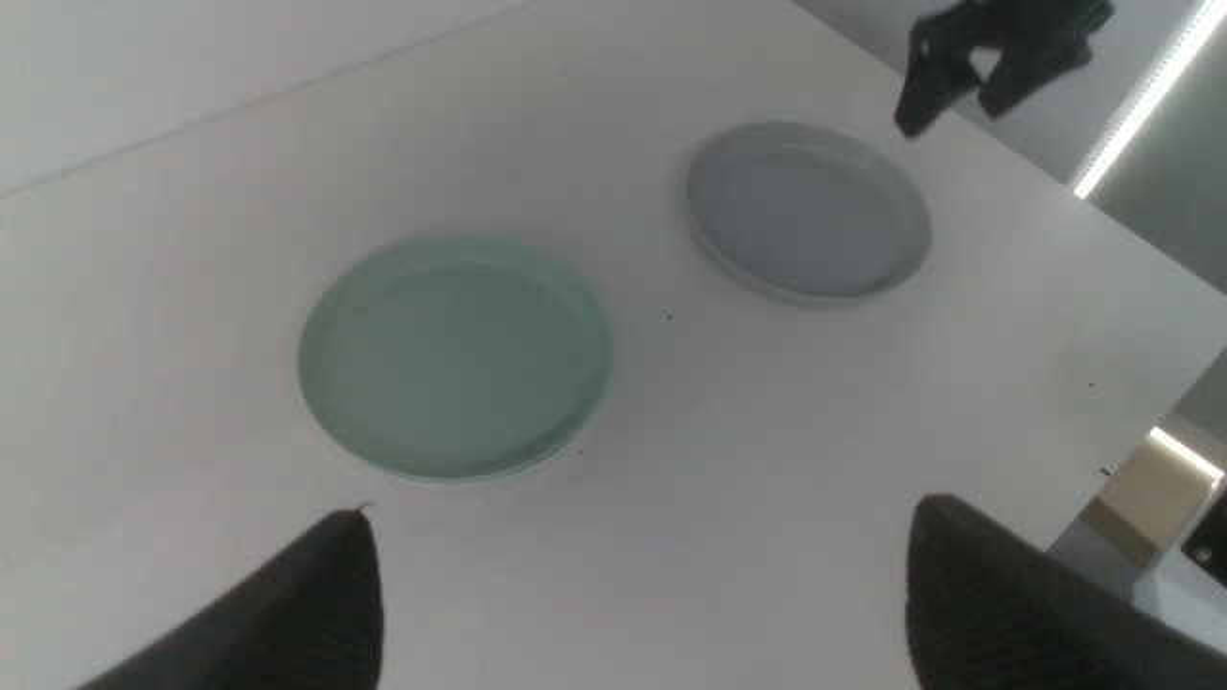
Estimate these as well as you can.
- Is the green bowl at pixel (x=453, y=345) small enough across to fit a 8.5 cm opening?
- nope
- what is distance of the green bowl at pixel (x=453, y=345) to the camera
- 54.4 cm
